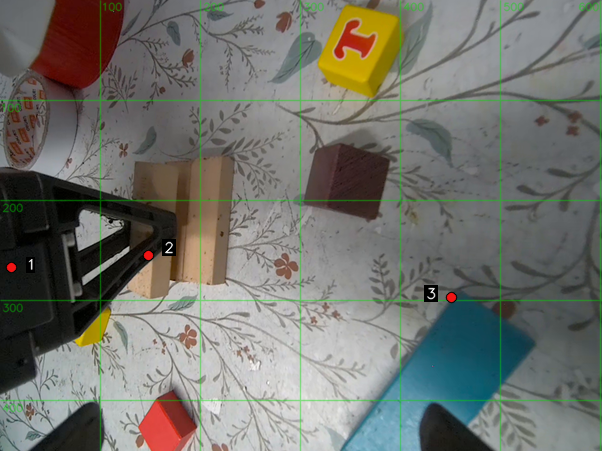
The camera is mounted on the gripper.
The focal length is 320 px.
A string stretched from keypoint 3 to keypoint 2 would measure 15 cm.
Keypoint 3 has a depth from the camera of 15 cm.
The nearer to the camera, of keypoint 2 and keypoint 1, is keypoint 1.
